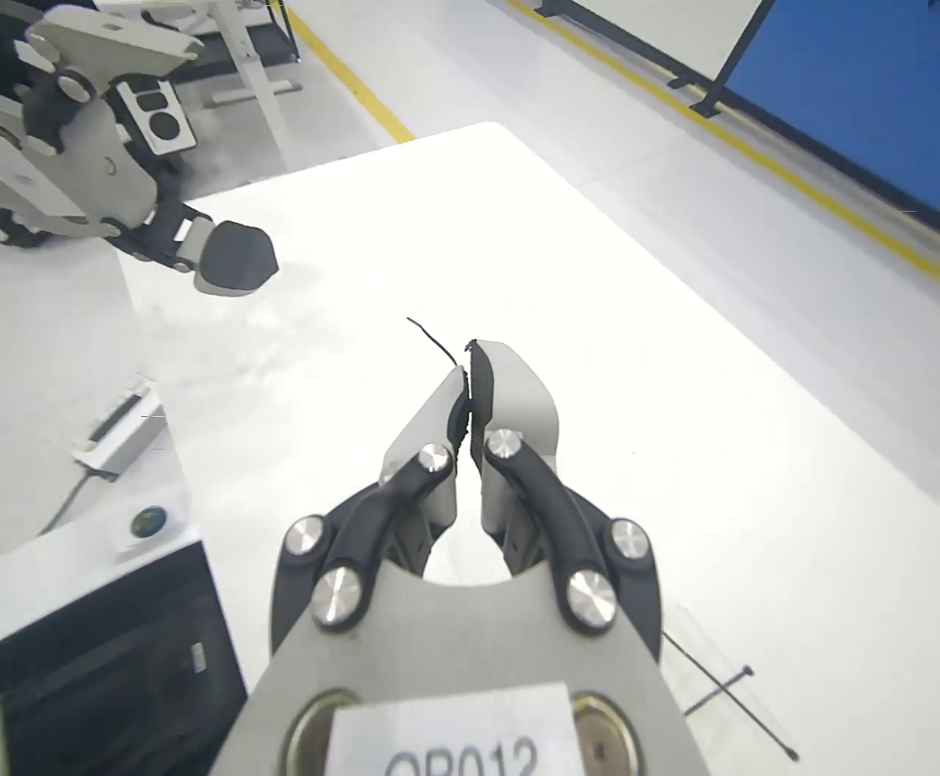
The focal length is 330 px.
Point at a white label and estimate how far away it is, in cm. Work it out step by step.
Location: (520, 731)
Edge pixels: (332, 729), (574, 729)
Apparent span = 574 − 332 = 242 px
Real span ≈ 3.3 cm
Distance from the camera = focal length × real span ÷ apparent span = 330 × 3.3 ÷ 242 = 4.5 cm
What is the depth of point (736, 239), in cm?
141.2
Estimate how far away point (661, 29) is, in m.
1.83
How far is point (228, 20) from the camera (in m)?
0.98
